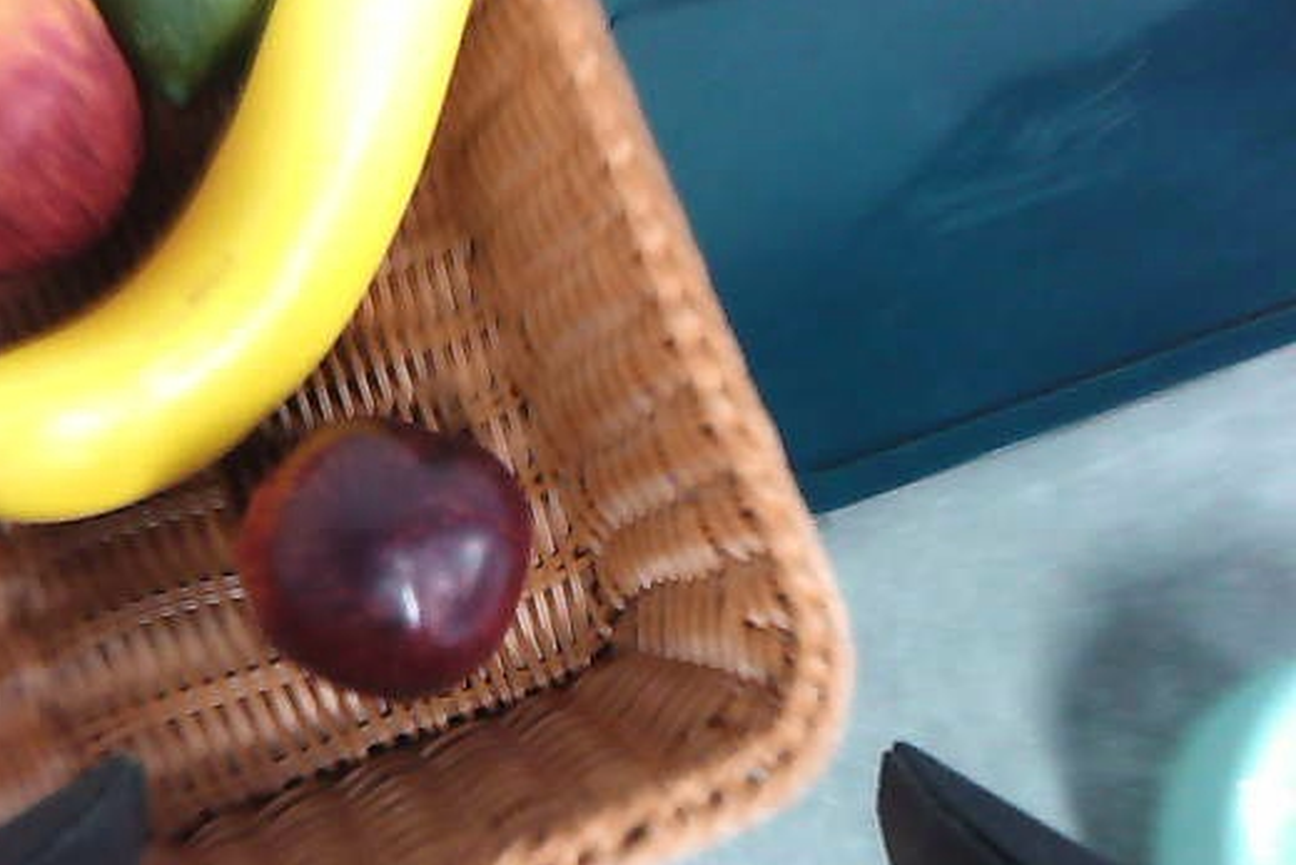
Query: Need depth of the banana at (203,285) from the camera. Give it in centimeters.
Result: 23.5 cm.
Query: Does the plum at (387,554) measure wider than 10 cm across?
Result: No.
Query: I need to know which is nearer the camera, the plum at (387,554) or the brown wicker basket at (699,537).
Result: The plum.
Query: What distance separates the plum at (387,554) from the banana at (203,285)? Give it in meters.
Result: 0.072 m.
